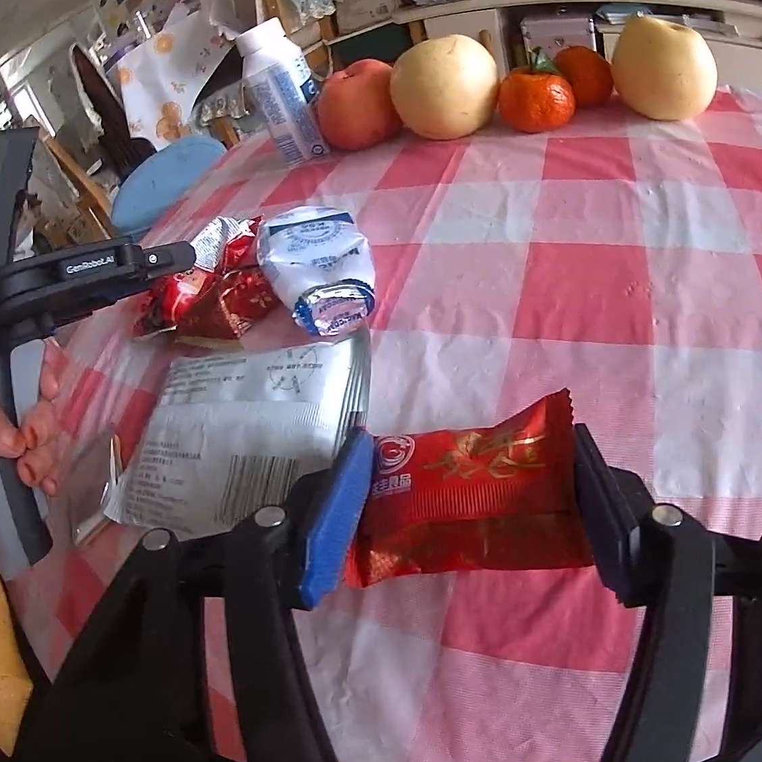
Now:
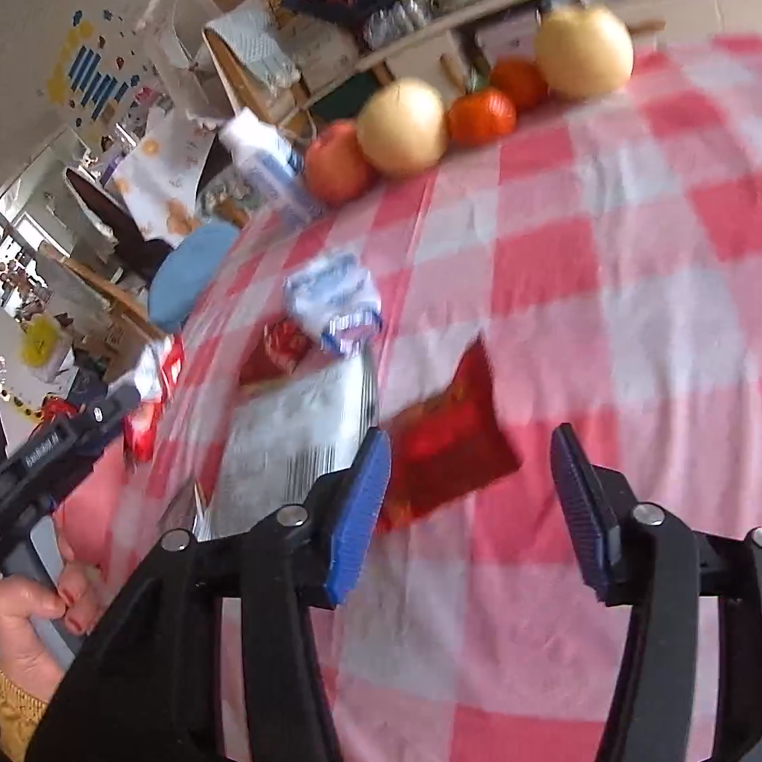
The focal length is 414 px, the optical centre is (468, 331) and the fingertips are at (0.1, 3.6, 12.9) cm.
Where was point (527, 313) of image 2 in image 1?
[559, 347]
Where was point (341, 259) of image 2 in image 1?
[336, 213]
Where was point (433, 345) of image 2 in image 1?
[433, 353]
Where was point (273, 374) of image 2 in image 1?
[222, 332]
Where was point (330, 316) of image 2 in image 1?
[311, 280]
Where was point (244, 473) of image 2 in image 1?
[173, 451]
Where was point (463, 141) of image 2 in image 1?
[508, 119]
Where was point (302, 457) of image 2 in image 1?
[252, 457]
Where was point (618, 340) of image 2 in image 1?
[666, 411]
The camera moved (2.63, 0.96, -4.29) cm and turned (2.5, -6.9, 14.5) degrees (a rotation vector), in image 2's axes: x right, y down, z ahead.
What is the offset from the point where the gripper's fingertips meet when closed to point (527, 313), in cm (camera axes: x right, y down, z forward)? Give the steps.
In image 1: (559, 347)
Lens distortion: small
Without the rotation = (559, 347) rotated by (-2.5, 6.9, -14.5) degrees = (616, 335)
Shift in x = 616 - 527 = 89 px
Pixels from centre = 616 - 468 = 148 px
Depth = (focal length * move right - pixels from centre * move ahead) / shift = (414 * 2.63 - 148 * (-4.29)) / 89 = (1088.82 - (-634.92)) / 89 = 1723.74 / 89 = 19.4 cm
Right of the camera = (x - centre x) * depth / focal length = (527 - 468) * 19.4 / 414 = 2.8 cm
Down from the camera = (y - centre y) * depth / focal length = (313 - 331) * 19.4 / 414 = -0.8 cm
Offset = (right, down, depth) - fingertips = (2.8, -0.8, 19.4) - (0.1, 3.6, 12.9) = (2.7, -4.4, 6.5) cm
Is that point where the fingertips would close? no
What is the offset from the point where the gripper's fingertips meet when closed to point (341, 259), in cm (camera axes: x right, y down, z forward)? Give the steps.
In image 1: (336, 213)
Lens distortion: too large to triangulate
Estimated depth ~ 26.5 cm
Right of the camera ~ -8.5 cm
Down from the camera ~ -4.8 cm
Offset = (right, down, depth) - fingertips = (-8.5, -4.8, 26.5) - (0.1, 3.6, 12.9) = (-8.6, -8.4, 13.6) cm
Is that point where the fingertips would close? no
